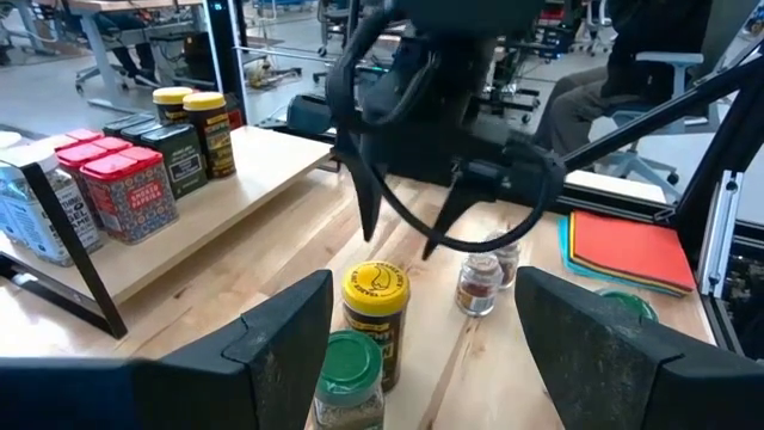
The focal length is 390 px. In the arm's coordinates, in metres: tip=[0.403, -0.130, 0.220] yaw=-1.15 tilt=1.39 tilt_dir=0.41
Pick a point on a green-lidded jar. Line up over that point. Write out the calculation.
Green-lidded jar: at (347, 373)
Going straight down, the gripper lands: below the picture
Offset right in the picture ~ -0.022 m
Offset up in the picture ~ 0.059 m
Picture right, in the arm's axes = (cos(yaw), sin(yaw)) = (cos(-1.15), sin(-1.15)) = (0.408, -0.913)
Picture up, in the arm's axes = (-sin(yaw), cos(yaw)) = (0.913, 0.408)
Move = offset right * picture right + offset up * picture up = -0.022 * (0.408, -0.913) + 0.059 * (0.913, 0.408) = (0.045, 0.044) m
New position = tip + move = (0.403, -0.130) + (0.045, 0.044) = (0.448, -0.086) m
Length of the move = sqrt(0.045**2 + 0.044**2) = 0.063 m
Already lined up (within 0.02 m)? 0.063 >= 0.02, so no
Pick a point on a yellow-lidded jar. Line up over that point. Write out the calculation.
Yellow-lidded jar: at (374, 299)
Going straight down, the gripper lands: below the picture
Offset right in the picture ~ -0.009 m
Offset up in the picture ~ 0.118 m
Picture right, in the arm's axes = (cos(yaw), sin(yaw)) = (cos(-1.15), sin(-1.15)) = (0.408, -0.913)
Picture up, in the arm's axes = (-sin(yaw), cos(yaw)) = (0.913, 0.408)
Move = offset right * picture right + offset up * picture up = -0.009 * (0.408, -0.913) + 0.118 * (0.913, 0.408) = (0.104, 0.056) m
New position = tip + move = (0.403, -0.130) + (0.104, 0.056) = (0.507, -0.074) m
Length of the move = sqrt(0.104**2 + 0.056**2) = 0.118 m
Already lined up (within 0.02 m)? 0.118 >= 0.02, so no
